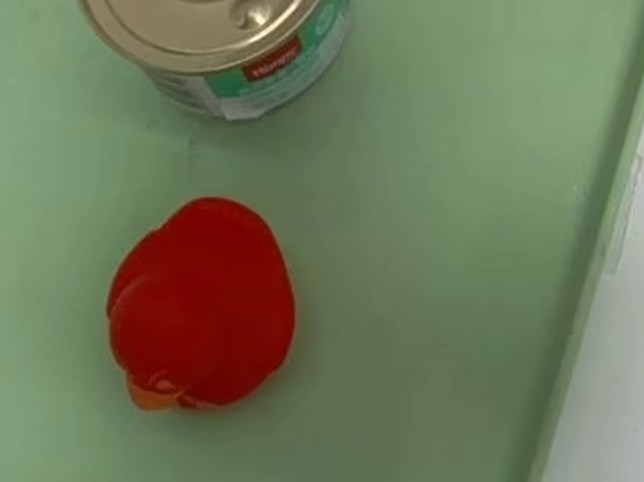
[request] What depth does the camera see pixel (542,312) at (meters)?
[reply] The depth is 0.249 metres.
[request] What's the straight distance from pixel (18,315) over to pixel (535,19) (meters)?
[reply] Around 0.156 metres.
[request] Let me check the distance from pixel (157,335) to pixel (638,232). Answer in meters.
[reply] My estimate is 0.120 metres.
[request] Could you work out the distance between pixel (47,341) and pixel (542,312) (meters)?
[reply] Just about 0.128 metres.
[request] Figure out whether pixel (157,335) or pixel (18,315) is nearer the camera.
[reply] Pixel (157,335) is nearer the lens.
